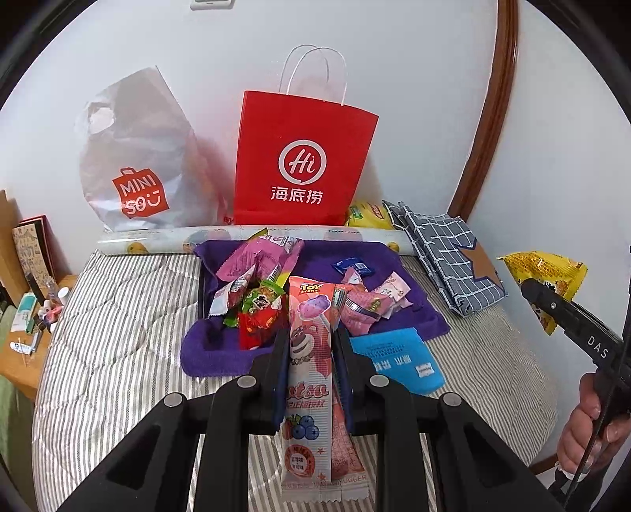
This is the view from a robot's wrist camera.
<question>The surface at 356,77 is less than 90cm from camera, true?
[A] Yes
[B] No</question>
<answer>A</answer>
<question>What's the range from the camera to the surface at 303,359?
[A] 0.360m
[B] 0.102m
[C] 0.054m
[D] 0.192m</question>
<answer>B</answer>
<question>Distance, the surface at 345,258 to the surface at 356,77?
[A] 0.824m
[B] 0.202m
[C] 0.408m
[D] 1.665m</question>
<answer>C</answer>
